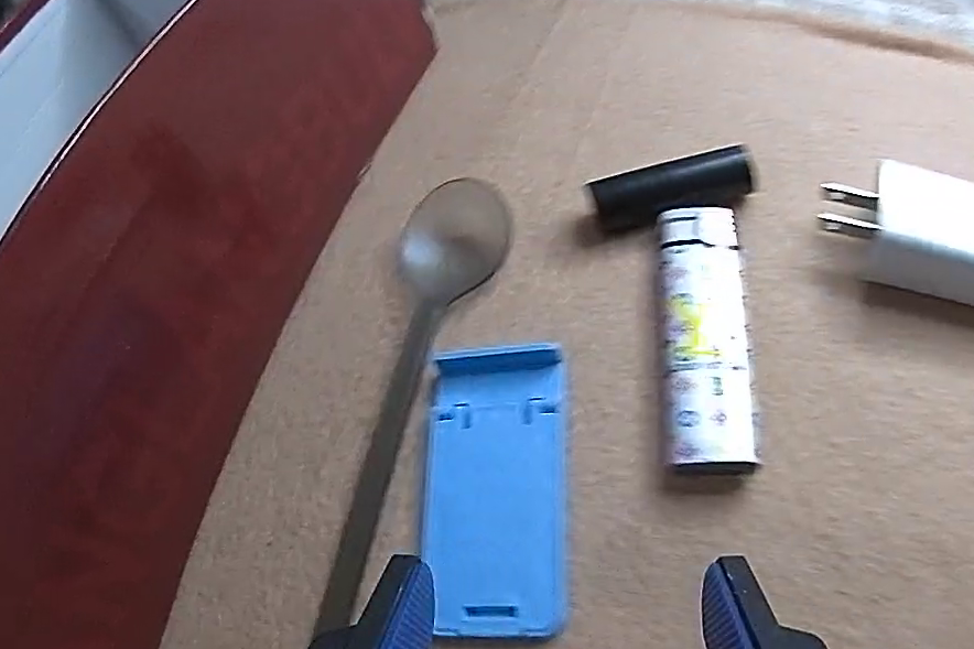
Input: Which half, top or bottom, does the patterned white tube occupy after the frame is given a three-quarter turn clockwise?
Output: Top.
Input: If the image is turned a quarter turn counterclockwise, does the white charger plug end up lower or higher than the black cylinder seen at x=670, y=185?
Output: Higher.
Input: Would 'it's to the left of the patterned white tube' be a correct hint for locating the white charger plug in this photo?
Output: No.
